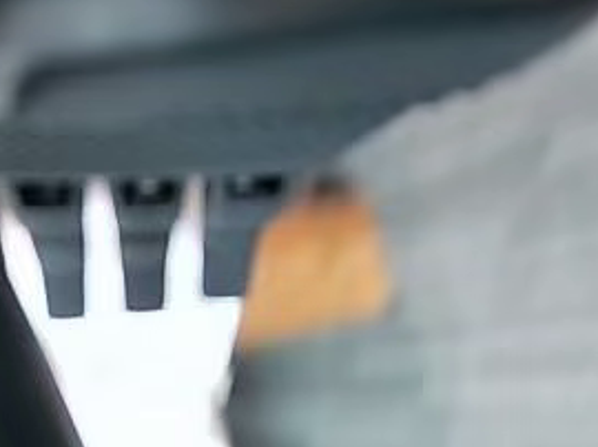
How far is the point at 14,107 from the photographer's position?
64mm

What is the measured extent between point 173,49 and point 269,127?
0.085 feet

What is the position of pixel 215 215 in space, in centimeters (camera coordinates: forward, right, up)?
(13.4, -1.6, 0.2)

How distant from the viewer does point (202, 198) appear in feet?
0.436

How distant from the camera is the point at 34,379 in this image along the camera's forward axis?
0.067 metres

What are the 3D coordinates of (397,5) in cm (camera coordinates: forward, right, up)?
(6.3, 0.7, 1.8)

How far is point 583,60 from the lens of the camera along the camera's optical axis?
802 mm

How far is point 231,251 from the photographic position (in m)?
0.144

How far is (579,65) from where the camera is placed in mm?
806

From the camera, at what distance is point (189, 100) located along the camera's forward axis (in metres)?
0.070

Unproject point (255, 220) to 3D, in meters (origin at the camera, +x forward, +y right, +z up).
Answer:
(0.138, -0.009, 0.001)

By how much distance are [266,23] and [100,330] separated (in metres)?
0.116

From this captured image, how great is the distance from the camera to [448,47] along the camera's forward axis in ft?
0.226

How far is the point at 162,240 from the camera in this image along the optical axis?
0.138m
